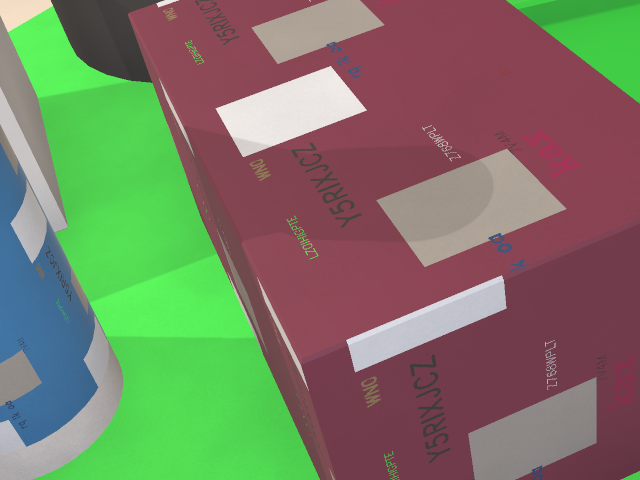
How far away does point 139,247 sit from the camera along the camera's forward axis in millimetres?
379

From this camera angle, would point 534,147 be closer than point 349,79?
Yes

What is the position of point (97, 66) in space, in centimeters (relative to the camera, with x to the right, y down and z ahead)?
(-11.6, -9.0, 49.2)

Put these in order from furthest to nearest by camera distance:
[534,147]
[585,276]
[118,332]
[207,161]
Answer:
[118,332] > [207,161] > [534,147] > [585,276]

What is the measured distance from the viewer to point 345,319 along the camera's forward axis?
0.641ft

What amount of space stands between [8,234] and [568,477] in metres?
0.16

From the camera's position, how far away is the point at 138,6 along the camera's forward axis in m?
0.44

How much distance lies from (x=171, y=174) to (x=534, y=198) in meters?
0.23

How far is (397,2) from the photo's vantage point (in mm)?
291

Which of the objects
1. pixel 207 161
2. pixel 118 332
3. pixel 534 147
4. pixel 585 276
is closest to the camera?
pixel 585 276

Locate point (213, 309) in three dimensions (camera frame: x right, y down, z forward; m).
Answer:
(-0.039, 0.025, 0.344)

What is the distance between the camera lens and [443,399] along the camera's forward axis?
212 mm

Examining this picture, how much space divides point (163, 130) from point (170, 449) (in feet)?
0.60

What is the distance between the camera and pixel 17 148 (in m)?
0.37

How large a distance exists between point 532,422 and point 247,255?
0.08m

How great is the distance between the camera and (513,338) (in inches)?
8.20

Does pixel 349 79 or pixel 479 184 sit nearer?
pixel 479 184

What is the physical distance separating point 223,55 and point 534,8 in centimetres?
20.0

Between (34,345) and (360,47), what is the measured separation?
5.06 inches

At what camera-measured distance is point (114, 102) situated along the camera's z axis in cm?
46.7

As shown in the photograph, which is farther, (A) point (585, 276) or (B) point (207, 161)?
(B) point (207, 161)

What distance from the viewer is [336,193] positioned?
0.23m

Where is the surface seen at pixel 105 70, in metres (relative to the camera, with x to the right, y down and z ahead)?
(-0.110, -0.087, 0.488)
